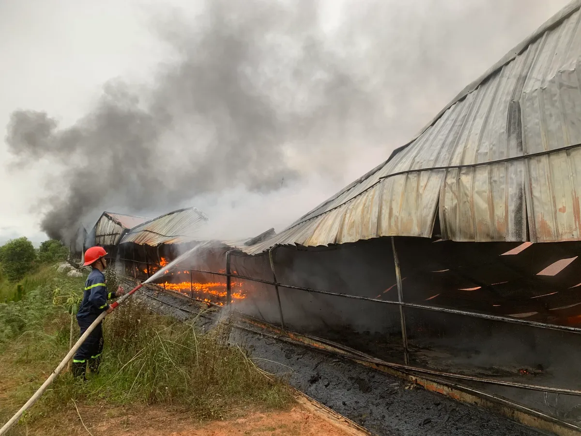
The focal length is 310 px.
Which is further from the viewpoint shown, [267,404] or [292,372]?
[292,372]

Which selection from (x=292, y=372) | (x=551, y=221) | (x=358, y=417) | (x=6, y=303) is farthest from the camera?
(x=6, y=303)

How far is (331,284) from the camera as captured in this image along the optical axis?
8.05m

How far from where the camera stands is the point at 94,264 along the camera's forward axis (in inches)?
197

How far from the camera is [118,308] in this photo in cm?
600

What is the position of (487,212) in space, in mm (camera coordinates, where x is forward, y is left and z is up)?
(3705, -2388, 62)

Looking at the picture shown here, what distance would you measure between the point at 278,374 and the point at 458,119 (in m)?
5.56

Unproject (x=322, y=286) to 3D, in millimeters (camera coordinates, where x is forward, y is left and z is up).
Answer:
(8078, -837, -1795)

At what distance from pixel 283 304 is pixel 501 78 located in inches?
275

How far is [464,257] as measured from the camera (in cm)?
588

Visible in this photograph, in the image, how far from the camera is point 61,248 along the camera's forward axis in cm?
3269

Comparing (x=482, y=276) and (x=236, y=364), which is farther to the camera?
(x=482, y=276)

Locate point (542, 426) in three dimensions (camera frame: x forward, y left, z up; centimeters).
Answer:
(364, -299, -248)

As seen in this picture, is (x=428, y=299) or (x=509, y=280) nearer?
(x=509, y=280)

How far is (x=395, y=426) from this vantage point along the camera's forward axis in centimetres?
403

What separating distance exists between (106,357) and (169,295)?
918 cm

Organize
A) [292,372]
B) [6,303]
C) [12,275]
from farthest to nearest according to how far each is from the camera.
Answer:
[12,275], [6,303], [292,372]

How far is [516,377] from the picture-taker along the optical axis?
5.05m

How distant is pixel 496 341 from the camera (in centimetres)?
638

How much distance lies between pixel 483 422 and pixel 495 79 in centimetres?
543

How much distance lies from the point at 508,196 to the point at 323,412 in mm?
3727

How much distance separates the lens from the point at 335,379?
5410 millimetres

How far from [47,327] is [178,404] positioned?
571 centimetres
